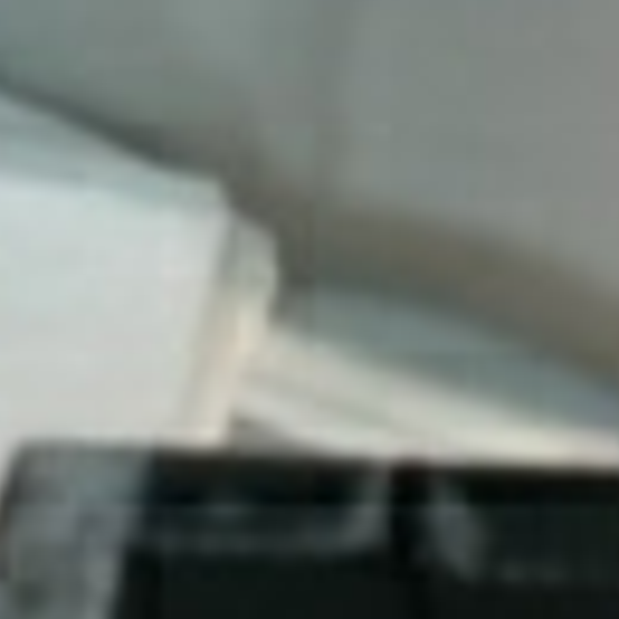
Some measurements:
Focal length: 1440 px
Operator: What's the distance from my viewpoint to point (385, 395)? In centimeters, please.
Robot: 9.4 cm or so.
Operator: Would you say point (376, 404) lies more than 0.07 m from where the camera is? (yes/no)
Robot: Yes
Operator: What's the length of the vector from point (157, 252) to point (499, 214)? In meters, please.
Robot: I get 0.030 m.
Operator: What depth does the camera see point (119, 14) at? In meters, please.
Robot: Looks like 0.092 m.
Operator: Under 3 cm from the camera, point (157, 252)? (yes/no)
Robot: No
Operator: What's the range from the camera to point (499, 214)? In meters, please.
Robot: About 0.098 m from the camera.
